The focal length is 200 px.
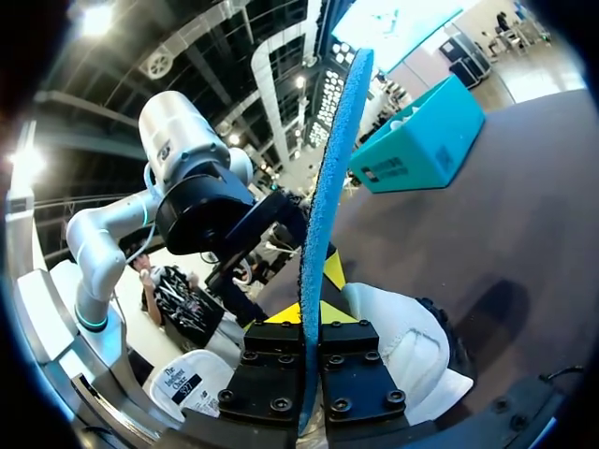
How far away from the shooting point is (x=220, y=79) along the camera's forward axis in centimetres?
385.5

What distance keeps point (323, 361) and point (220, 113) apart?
6.931m

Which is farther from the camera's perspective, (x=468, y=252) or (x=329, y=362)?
(x=468, y=252)

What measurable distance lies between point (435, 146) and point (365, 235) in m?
0.255

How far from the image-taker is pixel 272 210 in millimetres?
167

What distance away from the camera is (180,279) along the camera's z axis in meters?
1.339

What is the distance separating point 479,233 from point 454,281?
7.1 cm

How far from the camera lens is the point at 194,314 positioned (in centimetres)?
119.3

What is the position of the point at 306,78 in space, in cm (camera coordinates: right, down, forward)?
(-21.5, -532.8, 540.7)

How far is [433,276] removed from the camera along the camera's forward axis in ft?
0.661

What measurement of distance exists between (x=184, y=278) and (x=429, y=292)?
1739 mm

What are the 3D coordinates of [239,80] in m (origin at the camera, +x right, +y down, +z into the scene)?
(-2.194, -4.455, 4.334)

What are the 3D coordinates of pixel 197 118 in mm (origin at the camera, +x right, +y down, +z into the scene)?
(-143, -140, 187)

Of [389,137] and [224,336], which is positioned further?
[224,336]

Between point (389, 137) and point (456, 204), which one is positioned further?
point (389, 137)

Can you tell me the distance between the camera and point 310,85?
5.721 metres

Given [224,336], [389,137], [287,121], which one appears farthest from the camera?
[287,121]

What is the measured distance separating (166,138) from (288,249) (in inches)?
105.74

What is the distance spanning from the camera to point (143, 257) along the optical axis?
115.2 centimetres

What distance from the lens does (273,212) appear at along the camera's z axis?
0.549ft

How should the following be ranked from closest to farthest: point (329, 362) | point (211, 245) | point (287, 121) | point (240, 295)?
1. point (329, 362)
2. point (211, 245)
3. point (240, 295)
4. point (287, 121)

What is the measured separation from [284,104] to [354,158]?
7.280m

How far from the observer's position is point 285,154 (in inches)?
280.42
